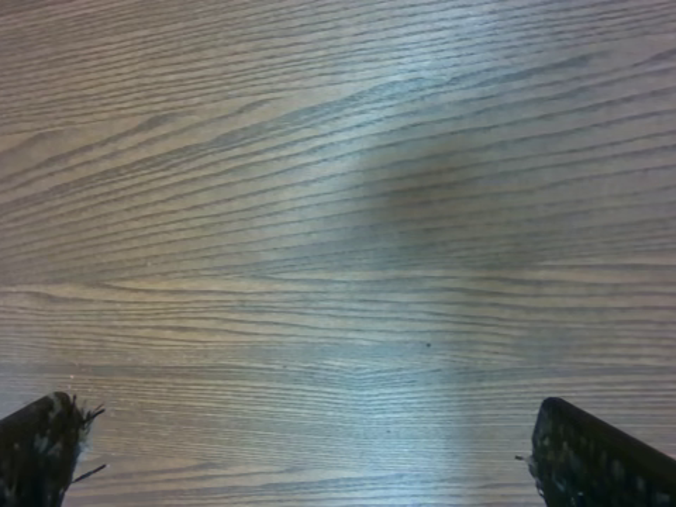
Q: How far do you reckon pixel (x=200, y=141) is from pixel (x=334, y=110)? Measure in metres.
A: Approximately 0.096m
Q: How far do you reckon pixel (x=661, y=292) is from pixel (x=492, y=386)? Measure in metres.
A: Approximately 0.119m
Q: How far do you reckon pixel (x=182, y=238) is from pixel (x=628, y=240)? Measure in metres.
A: Approximately 0.295m
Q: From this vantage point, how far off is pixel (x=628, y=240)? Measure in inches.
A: Approximately 11.1in
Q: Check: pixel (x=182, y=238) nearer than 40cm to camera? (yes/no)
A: Yes
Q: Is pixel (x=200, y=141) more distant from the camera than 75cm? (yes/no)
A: No
